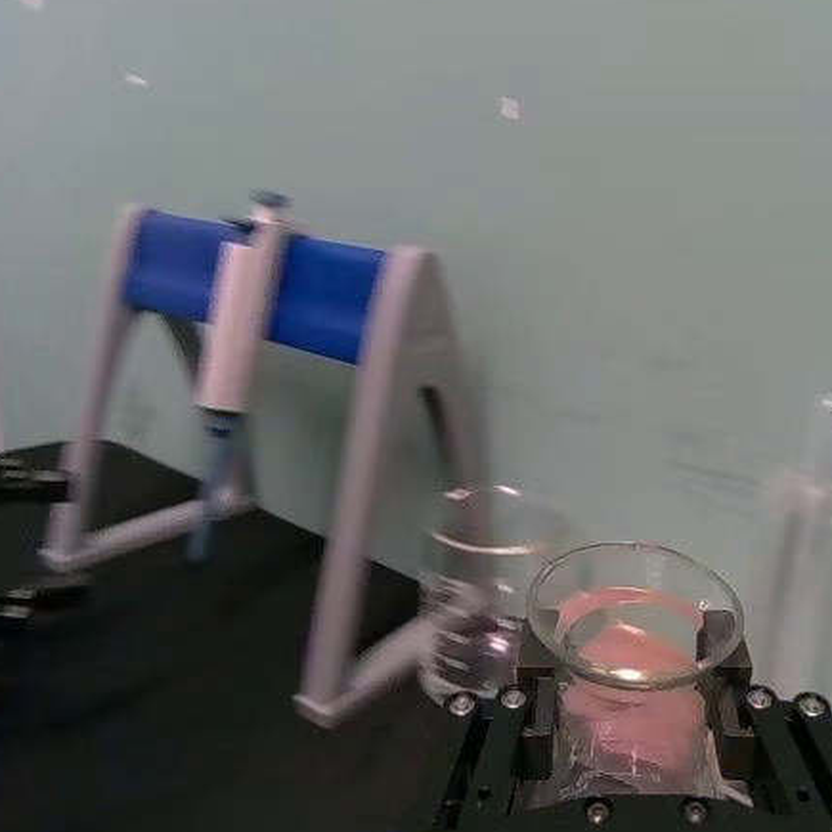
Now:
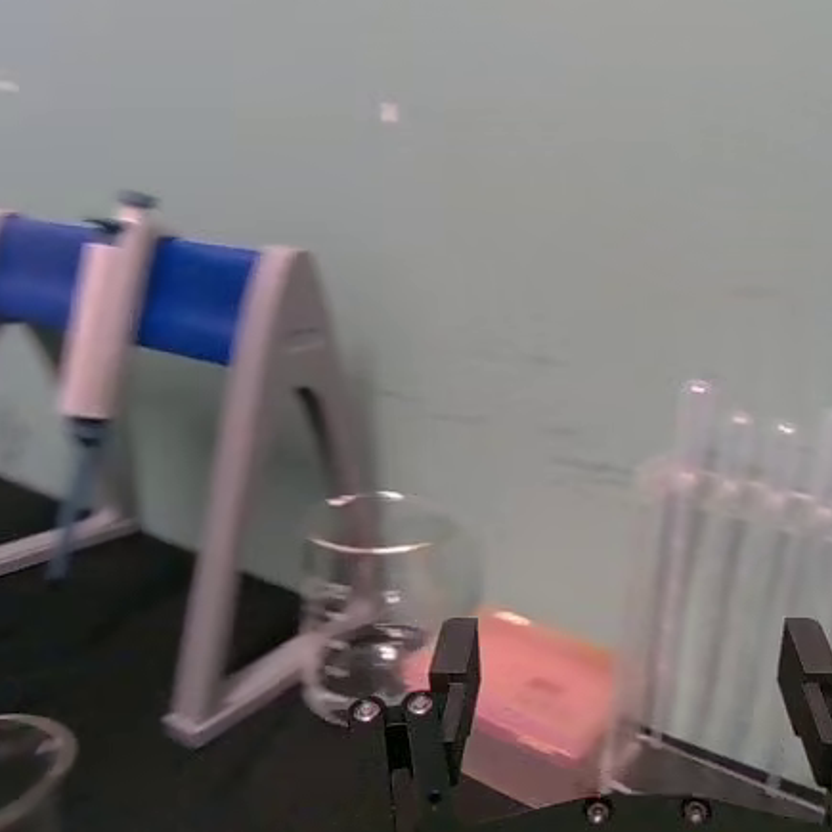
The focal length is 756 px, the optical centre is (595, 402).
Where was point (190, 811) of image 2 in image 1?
[324, 794]
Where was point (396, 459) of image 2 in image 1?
[514, 456]
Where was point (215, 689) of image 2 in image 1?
[343, 673]
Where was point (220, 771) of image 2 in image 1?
[349, 756]
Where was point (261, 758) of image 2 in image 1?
[385, 745]
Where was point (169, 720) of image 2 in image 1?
[301, 699]
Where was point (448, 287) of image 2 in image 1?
[569, 287]
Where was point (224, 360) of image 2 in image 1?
[353, 358]
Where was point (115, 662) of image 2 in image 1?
[246, 641]
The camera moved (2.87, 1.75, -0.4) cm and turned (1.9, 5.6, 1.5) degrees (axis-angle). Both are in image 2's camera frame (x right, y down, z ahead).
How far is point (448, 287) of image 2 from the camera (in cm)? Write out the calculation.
Same point in image 1: (569, 287)
Lens distortion: small
Without the rotation = (569, 287) rotated by (-1.9, -5.6, -1.5) degrees = (492, 313)
Parallax in x = 492 - 448 = 44 px
Pixels from centre = 492 - 595 = -103 px
Depth = (focal length · move right - pixels from centre · move ahead) / parallax = (756 · 2.87 - (-103) · (-0.4)) / 44 = (2169.72 - 41.2) / 44 = 2128.52 / 44 = 48.4 cm
